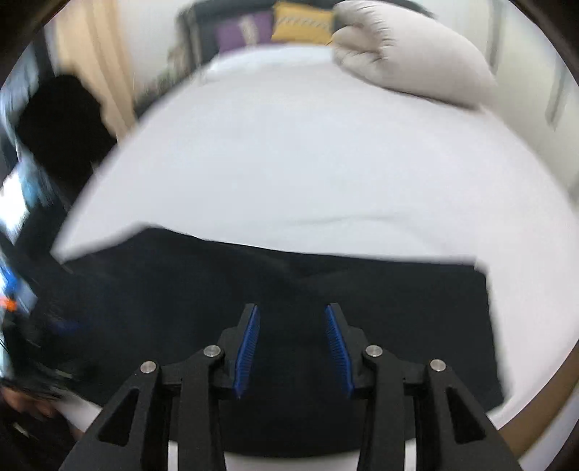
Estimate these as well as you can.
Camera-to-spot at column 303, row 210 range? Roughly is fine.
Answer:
About 33 centimetres.
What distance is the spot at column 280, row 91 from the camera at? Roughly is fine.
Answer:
66 centimetres.
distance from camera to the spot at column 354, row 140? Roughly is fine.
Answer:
44 centimetres.
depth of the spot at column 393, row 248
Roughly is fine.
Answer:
Around 29 centimetres.
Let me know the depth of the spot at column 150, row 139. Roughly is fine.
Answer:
55 centimetres or so.
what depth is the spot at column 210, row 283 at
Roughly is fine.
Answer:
Somewhere near 27 centimetres.
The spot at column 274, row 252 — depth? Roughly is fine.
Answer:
I'd estimate 28 centimetres.
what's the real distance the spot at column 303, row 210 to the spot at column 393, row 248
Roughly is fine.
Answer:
Estimated: 14 centimetres.
